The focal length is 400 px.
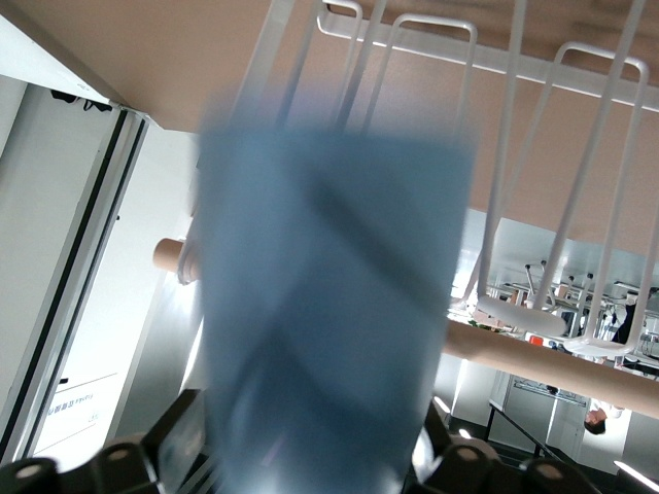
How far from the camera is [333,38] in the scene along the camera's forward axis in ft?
0.849

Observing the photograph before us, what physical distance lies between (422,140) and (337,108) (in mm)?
247

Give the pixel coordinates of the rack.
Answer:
(515, 166)

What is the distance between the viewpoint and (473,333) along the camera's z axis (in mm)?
149

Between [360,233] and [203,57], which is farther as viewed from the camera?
[203,57]

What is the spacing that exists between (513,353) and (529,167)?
0.900 ft

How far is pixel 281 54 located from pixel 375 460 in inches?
10.95

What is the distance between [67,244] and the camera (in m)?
0.589

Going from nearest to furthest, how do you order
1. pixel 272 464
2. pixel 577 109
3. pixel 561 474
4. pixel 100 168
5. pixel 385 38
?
pixel 561 474 < pixel 272 464 < pixel 385 38 < pixel 577 109 < pixel 100 168

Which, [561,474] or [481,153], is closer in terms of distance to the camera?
[561,474]

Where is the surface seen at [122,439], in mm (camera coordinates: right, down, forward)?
(-61, 55, 115)

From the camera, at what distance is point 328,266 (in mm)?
111

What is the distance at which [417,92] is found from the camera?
0.964 ft

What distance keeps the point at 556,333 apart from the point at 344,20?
21.3 centimetres

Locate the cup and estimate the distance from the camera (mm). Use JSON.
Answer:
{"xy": [330, 310], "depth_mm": 113}

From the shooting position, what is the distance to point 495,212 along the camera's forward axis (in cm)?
15.5

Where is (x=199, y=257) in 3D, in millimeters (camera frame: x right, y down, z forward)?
(-40, 2, 119)

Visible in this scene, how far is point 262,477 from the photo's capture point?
12.3 cm

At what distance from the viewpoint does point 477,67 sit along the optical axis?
0.234 meters
